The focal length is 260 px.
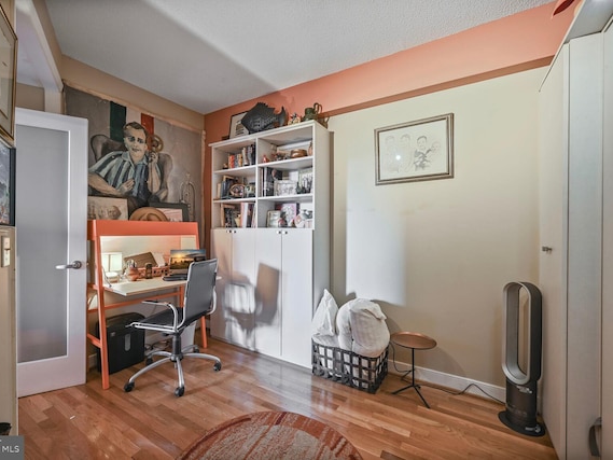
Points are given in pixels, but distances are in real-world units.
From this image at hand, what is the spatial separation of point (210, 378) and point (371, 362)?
50.1 inches

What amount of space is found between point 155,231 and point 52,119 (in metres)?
1.15

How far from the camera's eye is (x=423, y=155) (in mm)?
2155

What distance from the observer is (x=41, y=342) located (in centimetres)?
188

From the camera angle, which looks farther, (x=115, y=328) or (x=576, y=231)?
(x=115, y=328)

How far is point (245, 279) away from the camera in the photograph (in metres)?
2.69

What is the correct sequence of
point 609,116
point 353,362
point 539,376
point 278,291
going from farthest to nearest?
point 278,291, point 353,362, point 539,376, point 609,116

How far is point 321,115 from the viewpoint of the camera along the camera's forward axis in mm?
2553

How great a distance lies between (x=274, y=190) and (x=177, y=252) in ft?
3.74

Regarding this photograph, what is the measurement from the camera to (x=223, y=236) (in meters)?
2.85

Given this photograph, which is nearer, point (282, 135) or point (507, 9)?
point (507, 9)

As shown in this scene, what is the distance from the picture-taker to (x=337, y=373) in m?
2.09

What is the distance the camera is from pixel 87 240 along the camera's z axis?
2121 millimetres

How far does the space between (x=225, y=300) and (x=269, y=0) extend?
2563 mm

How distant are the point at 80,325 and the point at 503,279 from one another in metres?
3.18

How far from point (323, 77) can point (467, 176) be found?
1.55m

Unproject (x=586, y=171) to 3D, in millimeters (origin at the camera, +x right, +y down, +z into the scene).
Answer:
(1292, -270, 1290)

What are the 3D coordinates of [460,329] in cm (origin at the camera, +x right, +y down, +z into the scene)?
(115, 74, 205)

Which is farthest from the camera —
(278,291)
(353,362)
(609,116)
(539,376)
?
(278,291)

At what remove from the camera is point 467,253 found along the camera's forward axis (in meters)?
2.03

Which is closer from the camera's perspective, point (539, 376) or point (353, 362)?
point (539, 376)

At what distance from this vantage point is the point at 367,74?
231 cm

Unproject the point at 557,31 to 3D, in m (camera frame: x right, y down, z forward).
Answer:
(1.55, -1.23, 1.72)
